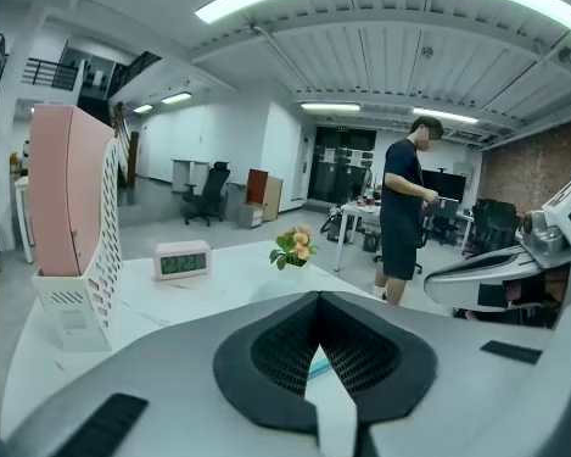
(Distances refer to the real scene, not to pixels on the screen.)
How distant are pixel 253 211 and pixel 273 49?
2468 mm

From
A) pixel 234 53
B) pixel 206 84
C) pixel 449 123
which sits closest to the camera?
pixel 234 53

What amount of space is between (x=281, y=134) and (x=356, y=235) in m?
2.51

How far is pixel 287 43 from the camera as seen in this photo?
1760 millimetres

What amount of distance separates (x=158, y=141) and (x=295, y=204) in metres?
4.05

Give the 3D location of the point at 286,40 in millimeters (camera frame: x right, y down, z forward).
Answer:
(-93, -2457, 1710)

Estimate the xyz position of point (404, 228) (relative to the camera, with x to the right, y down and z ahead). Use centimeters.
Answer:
(75.2, 1.8, 102.0)

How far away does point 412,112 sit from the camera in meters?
2.75

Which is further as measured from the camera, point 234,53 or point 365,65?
point 234,53

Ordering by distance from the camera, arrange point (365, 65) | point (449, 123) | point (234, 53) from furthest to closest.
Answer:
point (449, 123) → point (234, 53) → point (365, 65)

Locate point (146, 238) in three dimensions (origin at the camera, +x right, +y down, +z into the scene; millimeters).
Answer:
(-1735, 164, 2105)

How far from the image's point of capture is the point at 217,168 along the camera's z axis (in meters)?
3.15

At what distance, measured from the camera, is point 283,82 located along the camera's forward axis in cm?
290.2

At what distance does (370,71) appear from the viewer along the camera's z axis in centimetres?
198.1

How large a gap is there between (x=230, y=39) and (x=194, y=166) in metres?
2.38

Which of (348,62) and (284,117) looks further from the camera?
(284,117)

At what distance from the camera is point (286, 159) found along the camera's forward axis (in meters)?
3.85

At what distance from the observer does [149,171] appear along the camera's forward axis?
14.749 ft

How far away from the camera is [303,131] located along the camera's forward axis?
411.6 centimetres

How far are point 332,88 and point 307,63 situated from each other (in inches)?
34.10

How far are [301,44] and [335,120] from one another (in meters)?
2.55

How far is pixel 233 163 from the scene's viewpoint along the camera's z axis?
3421mm

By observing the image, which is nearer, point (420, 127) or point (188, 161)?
point (420, 127)
